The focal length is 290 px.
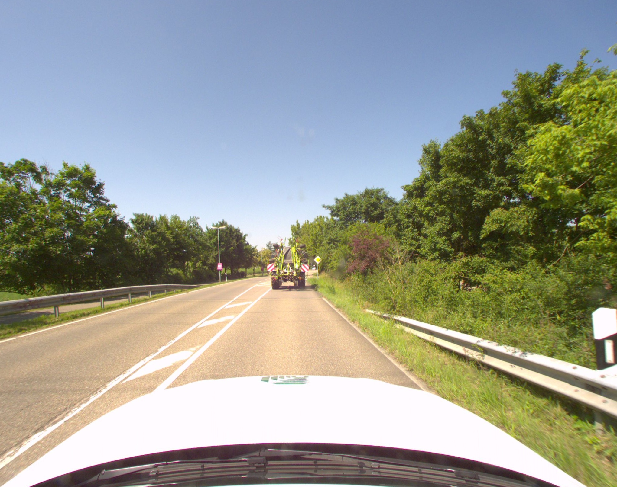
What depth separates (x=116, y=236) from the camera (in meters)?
19.5

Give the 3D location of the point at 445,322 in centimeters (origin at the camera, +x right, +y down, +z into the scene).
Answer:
(214, 125, 479)

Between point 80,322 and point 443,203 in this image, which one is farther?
point 443,203

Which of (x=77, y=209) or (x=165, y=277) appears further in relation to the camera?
(x=165, y=277)

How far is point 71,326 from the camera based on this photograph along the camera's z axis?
7.22 meters

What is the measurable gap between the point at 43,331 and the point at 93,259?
14.9 metres

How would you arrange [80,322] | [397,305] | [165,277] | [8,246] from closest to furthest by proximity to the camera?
[397,305]
[80,322]
[8,246]
[165,277]

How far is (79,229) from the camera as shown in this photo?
20.5 meters

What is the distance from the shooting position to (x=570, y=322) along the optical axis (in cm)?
560

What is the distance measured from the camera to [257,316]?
858cm

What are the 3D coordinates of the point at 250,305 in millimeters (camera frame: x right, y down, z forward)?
(-2293, 2419, 11116)

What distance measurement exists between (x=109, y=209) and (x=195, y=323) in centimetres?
1754

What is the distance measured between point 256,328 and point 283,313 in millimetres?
2355

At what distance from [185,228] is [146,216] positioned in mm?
8015

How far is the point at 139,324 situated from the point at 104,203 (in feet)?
56.5

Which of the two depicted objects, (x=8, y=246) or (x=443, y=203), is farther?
(x=8, y=246)

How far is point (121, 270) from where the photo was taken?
2298 centimetres

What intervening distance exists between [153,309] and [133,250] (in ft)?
54.2

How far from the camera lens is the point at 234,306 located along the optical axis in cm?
1091

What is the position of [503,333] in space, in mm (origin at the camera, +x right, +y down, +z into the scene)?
(2269, 1057, 3619)

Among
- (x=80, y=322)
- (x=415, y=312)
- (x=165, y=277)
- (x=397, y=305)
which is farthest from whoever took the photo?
(x=165, y=277)

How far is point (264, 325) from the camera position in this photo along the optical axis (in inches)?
291

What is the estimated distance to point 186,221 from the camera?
4025cm
